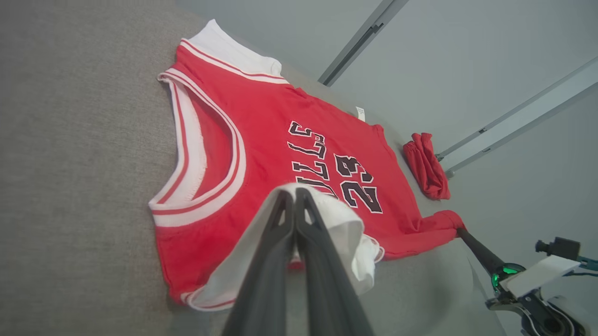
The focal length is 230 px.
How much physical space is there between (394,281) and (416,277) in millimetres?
61

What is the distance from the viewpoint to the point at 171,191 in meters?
0.169

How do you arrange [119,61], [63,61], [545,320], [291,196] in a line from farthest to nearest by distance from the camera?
[545,320], [119,61], [63,61], [291,196]

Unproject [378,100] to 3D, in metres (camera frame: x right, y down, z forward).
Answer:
(0.340, -0.329, 0.968)

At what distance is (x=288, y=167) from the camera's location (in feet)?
0.851

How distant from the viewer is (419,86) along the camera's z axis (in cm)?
93.1

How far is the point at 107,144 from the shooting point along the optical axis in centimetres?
16.3

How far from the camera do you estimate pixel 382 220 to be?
1.068 ft

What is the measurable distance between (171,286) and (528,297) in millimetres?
392

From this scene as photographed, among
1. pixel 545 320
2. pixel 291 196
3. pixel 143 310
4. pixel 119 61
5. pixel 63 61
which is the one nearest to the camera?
pixel 291 196

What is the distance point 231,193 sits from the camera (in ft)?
0.639

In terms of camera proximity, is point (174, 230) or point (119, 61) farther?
point (119, 61)

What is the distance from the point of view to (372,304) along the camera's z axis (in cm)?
26.0

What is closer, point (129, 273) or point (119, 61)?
point (129, 273)

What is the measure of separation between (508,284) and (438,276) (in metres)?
0.111

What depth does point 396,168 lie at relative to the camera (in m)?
0.448

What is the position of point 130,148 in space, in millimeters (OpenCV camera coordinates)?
(-128, -23, 172)

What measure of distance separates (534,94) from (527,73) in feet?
0.660

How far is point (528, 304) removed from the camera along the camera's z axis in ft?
0.865

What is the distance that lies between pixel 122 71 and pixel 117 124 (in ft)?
0.202

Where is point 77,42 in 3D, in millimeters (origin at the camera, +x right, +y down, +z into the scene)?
(-191, -118, 188)

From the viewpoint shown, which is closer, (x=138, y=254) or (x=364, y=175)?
(x=138, y=254)

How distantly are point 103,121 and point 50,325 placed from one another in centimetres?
13.5
